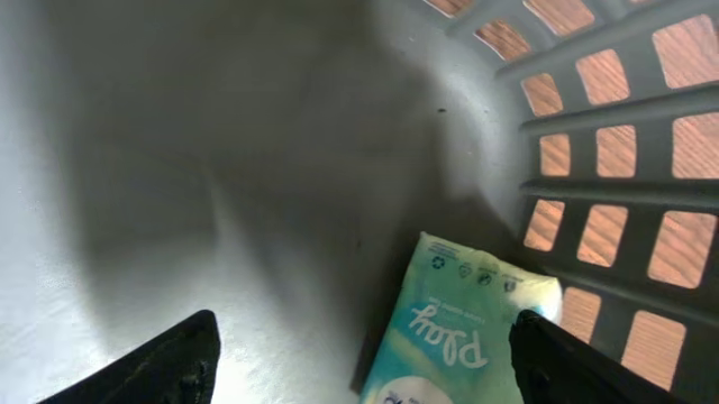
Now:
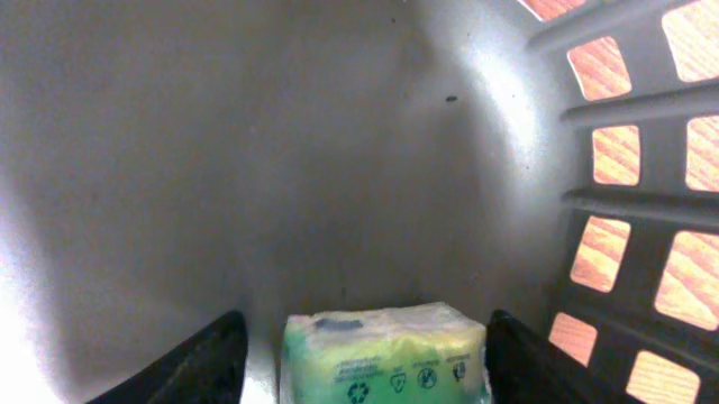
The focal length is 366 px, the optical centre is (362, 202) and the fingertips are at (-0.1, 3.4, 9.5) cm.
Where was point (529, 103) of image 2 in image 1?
[496, 117]
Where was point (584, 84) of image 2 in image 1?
[534, 104]
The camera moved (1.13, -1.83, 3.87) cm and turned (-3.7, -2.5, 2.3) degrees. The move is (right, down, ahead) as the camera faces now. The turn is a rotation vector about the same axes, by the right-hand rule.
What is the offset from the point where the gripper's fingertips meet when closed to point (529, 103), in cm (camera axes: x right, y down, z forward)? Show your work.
Same point in image 1: (496, 117)
Lens distortion: small
With the camera's turn undone = (496, 117) rotated by (3.7, 2.5, -2.3) degrees = (513, 84)
Shift in y = 84 - 103 = -19 px
Pixels from centre = 84 - 202 = -118 px
Depth = (focal length * move down - pixels from centre * move ahead) / shift = (366 * (-1.83) - (-118) * 3.87) / (-19) = (-669.78 - (-456.66)) / (-19) = -213.12 / (-19) = 11.2 cm
Right of the camera = (x - centre x) * depth / focal length = (529 - 362) * 11.2 / 366 = 5.1 cm
Down from the camera = (y - centre y) * depth / focal length = (103 - 202) * 11.2 / 366 = -3.0 cm
Offset = (right, down, depth) - fingertips = (5.1, -3.0, 11.2) - (-0.1, 3.4, 9.5) = (5.2, -6.4, 1.7) cm
Between the fingers? no
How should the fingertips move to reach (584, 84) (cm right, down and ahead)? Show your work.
Same point in image 1: (534, 104)
Lens distortion: small
With the camera's turn undone = (534, 104) rotated by (3.7, 2.5, -2.3) degrees = (553, 68)
Shift in x = 553 - 584 = -31 px
Pixels from centre = 553 - 362 = 191 px
Depth = (focal length * move right - pixels from centre * move ahead) / shift = (366 * 1.13 - 191 * 3.87) / (-31) = (413.58 - 739.17) / (-31) = -325.59 / (-31) = 10.5 cm
Right of the camera = (x - centre x) * depth / focal length = (584 - 362) * 10.5 / 366 = 6.4 cm
Down from the camera = (y - centre y) * depth / focal length = (84 - 202) * 10.5 / 366 = -3.4 cm
Offset = (right, down, depth) - fingertips = (6.4, -3.4, 10.5) - (-0.1, 3.4, 9.5) = (6.5, -6.8, 1.0) cm
Between the fingers? no
